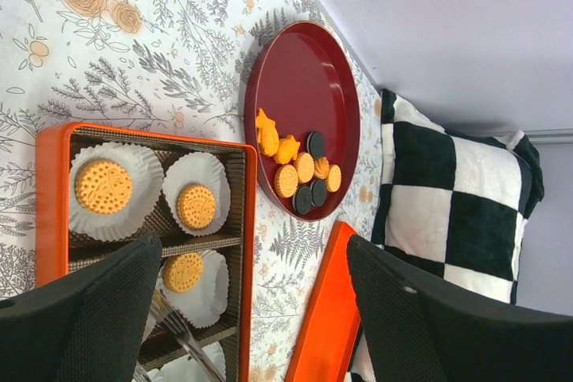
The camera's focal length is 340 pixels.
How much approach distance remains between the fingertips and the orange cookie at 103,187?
~11.3 centimeters

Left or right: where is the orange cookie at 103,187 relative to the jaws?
Left

